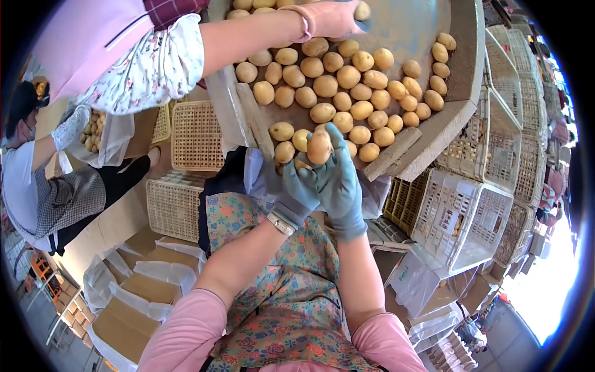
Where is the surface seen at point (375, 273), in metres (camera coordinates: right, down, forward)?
(0.165, 0.161, 0.323)

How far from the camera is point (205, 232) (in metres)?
0.397

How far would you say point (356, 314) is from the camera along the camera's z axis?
0.322 meters

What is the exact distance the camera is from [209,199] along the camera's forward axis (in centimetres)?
38.2

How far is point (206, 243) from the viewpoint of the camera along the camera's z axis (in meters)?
0.398

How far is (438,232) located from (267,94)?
2.483 ft

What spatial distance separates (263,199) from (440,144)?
0.474 meters

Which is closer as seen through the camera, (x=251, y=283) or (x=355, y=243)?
(x=355, y=243)

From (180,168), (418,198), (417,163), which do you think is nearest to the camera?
(417,163)

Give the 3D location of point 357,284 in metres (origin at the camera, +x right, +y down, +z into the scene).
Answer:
(0.131, 0.184, 0.327)

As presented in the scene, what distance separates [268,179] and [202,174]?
69.0 cm

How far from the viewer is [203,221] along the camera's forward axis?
0.398 metres

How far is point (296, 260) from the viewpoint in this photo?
0.601m

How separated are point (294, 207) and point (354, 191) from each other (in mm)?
141

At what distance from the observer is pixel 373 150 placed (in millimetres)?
384

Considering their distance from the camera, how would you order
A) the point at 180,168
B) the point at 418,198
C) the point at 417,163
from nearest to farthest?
the point at 417,163, the point at 418,198, the point at 180,168

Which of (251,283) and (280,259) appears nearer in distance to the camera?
(251,283)

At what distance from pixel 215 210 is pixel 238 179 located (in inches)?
6.65

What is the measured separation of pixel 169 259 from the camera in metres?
0.768

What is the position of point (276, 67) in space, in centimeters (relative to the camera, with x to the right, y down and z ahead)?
(-2.7, -23.7, 31.6)

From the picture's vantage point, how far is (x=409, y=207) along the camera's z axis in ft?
2.612

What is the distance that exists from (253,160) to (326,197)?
0.867ft

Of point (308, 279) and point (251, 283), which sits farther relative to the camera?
point (308, 279)
